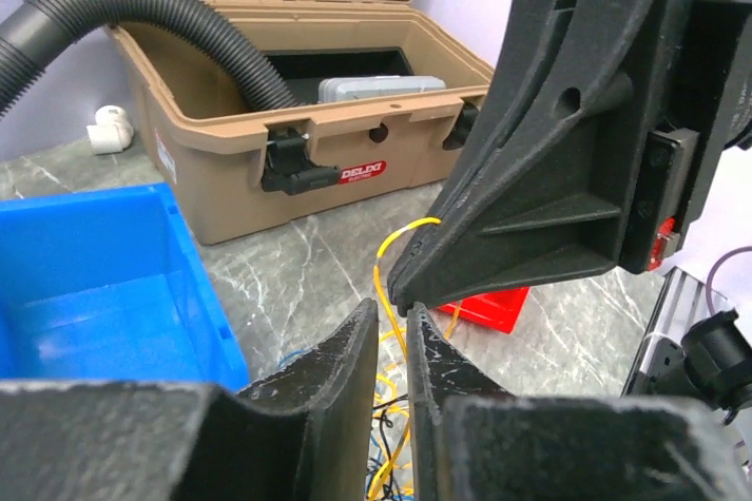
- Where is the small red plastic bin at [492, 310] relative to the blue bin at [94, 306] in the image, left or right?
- right
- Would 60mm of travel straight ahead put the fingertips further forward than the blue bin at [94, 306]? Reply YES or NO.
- NO
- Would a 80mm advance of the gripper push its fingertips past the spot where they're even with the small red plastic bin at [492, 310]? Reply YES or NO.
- NO
